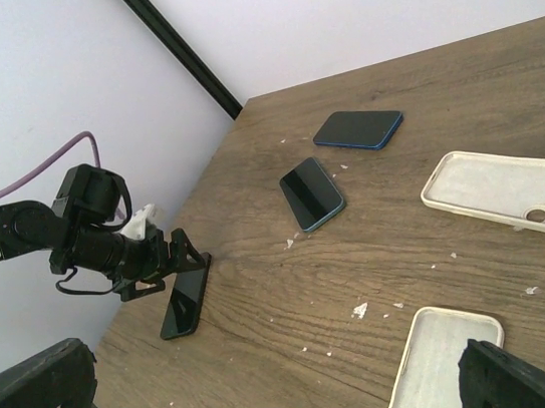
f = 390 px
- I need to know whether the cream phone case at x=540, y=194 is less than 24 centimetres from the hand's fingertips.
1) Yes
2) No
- 2) No
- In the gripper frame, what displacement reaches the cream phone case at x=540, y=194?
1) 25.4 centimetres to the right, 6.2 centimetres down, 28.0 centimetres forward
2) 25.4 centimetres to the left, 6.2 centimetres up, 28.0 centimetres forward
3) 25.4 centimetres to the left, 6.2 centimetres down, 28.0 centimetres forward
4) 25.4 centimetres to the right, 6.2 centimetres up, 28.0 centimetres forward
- 1) 25.4 centimetres to the right, 6.2 centimetres down, 28.0 centimetres forward
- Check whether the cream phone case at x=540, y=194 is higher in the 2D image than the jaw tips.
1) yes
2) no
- 1) yes
